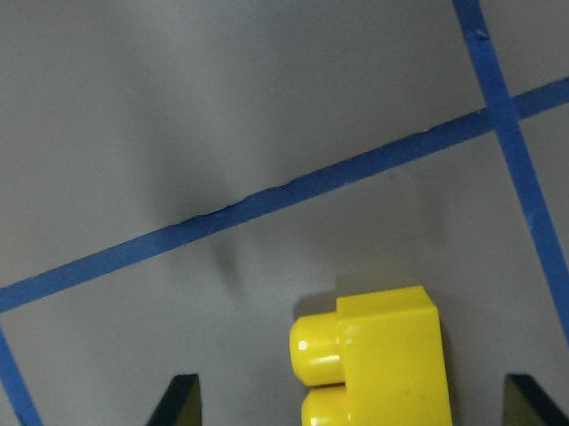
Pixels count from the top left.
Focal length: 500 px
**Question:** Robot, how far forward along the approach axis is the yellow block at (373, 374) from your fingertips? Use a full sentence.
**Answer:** Looking down the gripper's axis, the fingertips are behind the yellow block at (373, 374) by 2.7 centimeters.

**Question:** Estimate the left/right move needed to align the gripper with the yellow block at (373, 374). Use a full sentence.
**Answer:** To line the gripper up with the yellow block at (373, 374), it needs to move 0.9 centimeters right.

